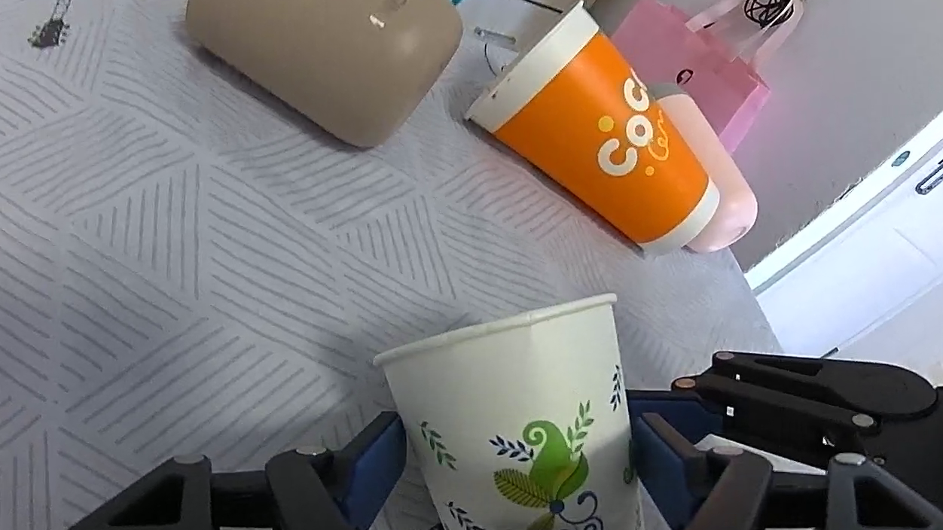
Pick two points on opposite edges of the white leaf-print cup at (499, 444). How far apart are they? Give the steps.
Physical span ≈ 5.4 cm
Endpoints: (416, 465), (628, 414)
Apparent span = √((628 - 416)² + (465 - 414)²) = 218 px
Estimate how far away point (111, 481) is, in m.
0.113
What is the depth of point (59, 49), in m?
0.161
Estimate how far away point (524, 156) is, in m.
0.298
